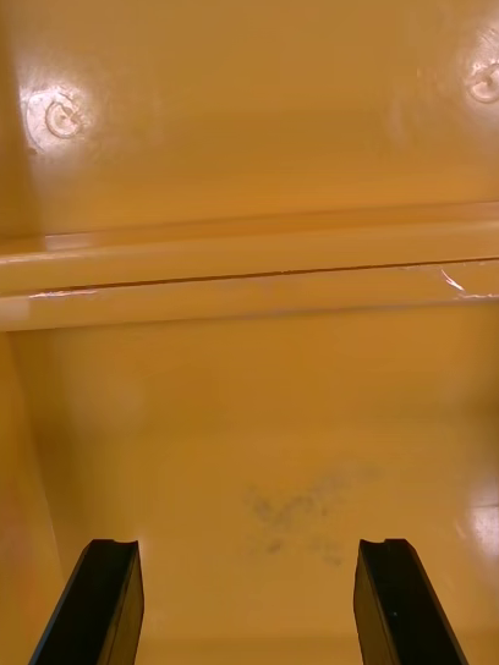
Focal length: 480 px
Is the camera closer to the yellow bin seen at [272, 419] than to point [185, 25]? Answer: nope
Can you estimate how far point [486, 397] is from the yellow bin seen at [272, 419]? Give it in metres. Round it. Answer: 0.12 metres
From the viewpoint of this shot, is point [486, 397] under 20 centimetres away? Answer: nope
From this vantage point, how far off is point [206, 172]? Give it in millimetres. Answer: 241 millimetres
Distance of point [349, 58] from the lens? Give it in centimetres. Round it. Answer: 22 centimetres
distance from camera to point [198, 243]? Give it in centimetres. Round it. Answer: 19 centimetres
